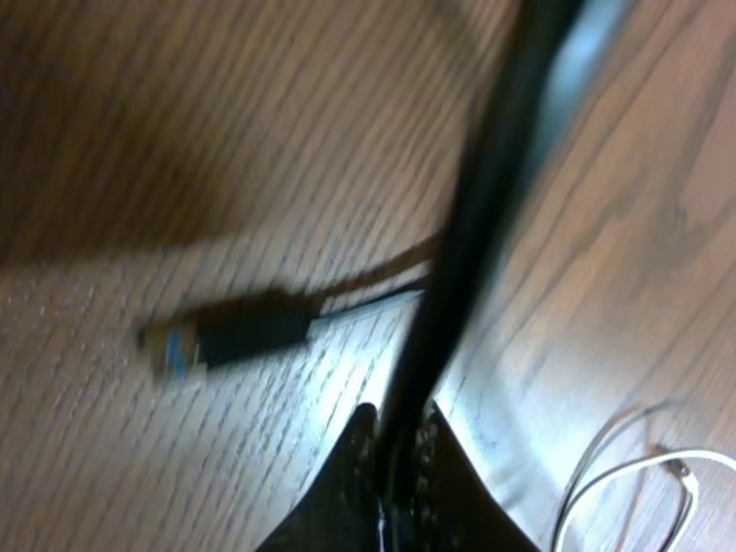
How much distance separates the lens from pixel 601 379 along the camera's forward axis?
196mm

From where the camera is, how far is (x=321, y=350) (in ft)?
0.48

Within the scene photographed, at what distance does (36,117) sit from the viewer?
107 mm

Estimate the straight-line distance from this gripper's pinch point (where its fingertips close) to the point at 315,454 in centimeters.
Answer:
6.5

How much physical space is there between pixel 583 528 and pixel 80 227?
22.6 centimetres

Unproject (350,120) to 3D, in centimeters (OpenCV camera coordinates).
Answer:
(-0.5, -4.1, 13.3)

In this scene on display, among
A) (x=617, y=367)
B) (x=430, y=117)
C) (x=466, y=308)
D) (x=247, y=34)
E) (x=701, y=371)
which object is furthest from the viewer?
(x=701, y=371)

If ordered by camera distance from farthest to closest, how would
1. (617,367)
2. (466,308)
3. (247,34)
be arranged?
1. (617,367)
2. (466,308)
3. (247,34)

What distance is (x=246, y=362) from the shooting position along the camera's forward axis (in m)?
0.14

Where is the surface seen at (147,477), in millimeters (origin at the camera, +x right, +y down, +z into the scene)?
(-59, 55, 136)

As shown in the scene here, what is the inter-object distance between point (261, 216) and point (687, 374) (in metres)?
0.20

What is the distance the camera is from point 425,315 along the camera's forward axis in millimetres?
156

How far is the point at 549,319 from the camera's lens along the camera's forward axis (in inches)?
6.99

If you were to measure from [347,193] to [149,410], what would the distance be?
0.08 meters

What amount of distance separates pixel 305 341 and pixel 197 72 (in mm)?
74

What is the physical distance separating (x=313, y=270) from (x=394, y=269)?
25mm

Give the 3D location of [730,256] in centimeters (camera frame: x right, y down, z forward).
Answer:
(15.9, -0.8, 21.0)

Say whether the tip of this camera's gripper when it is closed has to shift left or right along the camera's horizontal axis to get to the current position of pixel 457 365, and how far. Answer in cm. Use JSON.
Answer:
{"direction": "right", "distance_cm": 2.7}

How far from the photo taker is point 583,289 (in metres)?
0.18

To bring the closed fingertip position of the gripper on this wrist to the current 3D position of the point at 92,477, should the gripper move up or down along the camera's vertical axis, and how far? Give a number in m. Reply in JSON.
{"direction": "down", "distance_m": 0.018}

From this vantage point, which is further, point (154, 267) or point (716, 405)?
point (716, 405)

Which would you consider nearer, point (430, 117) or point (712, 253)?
point (430, 117)

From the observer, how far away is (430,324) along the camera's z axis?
0.517 ft

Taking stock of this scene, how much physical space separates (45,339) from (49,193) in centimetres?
3.4

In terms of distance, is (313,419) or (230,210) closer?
(230,210)

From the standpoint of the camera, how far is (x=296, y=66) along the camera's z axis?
0.12 meters

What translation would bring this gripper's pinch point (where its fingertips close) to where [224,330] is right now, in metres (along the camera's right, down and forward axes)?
(-0.042, -0.020, 0.039)
